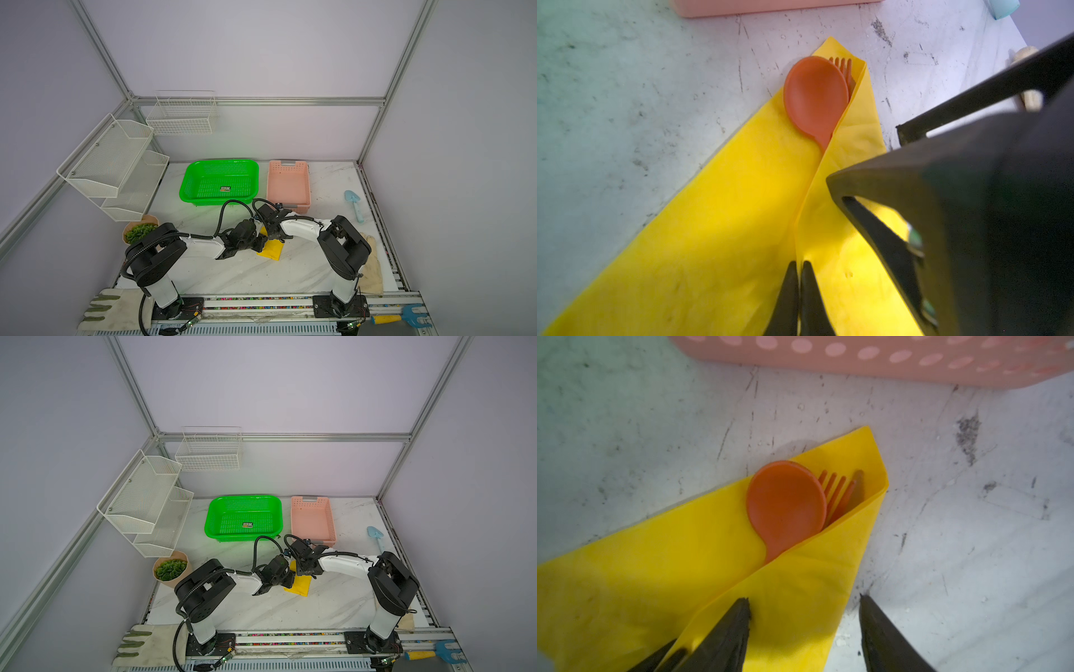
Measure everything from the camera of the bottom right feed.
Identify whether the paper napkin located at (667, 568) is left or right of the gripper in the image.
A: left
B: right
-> A
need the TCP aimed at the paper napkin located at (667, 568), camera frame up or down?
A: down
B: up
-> B
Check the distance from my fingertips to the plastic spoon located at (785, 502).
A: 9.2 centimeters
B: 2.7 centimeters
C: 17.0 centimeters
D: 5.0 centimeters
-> D
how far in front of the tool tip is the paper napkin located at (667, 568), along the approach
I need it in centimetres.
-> 1.3 centimeters
